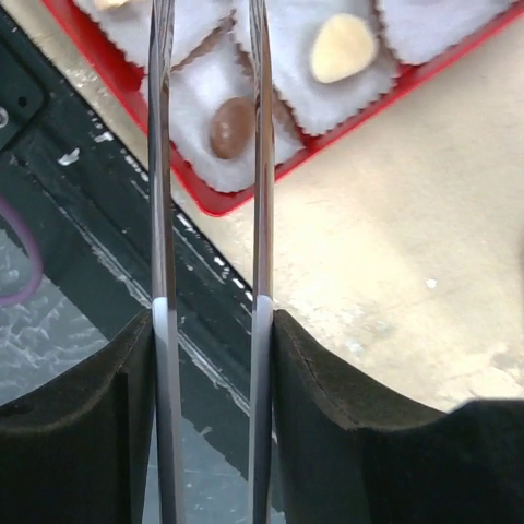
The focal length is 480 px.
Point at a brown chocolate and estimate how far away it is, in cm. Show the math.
Position in the image: (231, 131)
Endpoints: (231, 98), (231, 158)
Apparent size = 158 - 98 = 60 px
Real size ≈ 3.3 cm
Distance from the camera = focal length × real size / apparent size = 480 × 3.3 / 60 = 26.4 cm
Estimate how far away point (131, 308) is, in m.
0.344
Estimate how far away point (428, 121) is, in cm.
27.2
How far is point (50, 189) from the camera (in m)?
0.320
